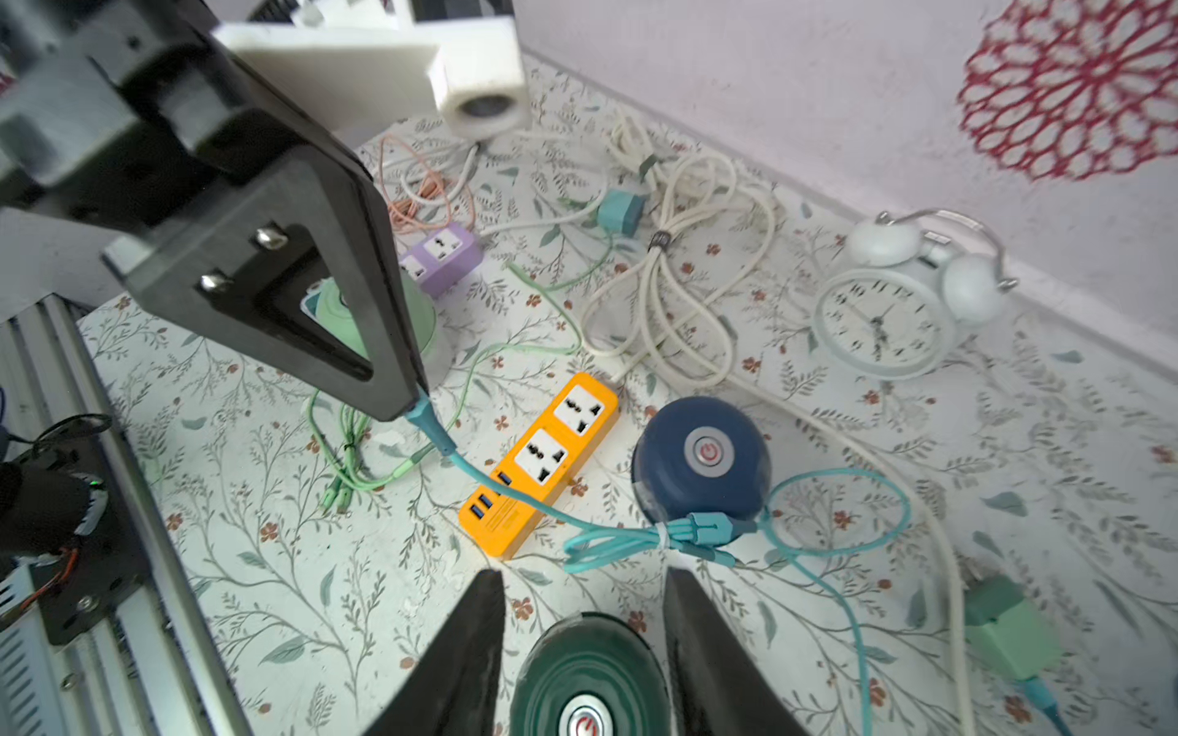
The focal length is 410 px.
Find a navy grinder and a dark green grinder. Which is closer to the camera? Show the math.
Navy grinder: pixel (700, 456), depth ≈ 25.2 cm
Dark green grinder: pixel (589, 676), depth ≈ 21.0 cm
Comparison: 21.0 < 25.2
Answer: dark green grinder
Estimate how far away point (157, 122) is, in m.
0.096
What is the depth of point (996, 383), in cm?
38.1
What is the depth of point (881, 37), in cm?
40.4
